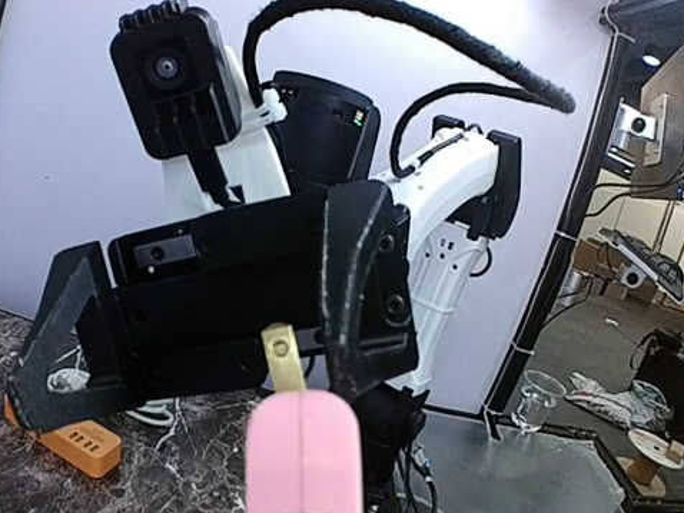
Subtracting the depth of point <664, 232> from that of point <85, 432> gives -4.24 meters.
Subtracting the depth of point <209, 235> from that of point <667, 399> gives 2.74 meters.
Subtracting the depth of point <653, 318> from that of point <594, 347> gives -1.78 meters.
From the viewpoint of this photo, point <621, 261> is 0.81 meters away.
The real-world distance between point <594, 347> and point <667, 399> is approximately 1.08 meters.
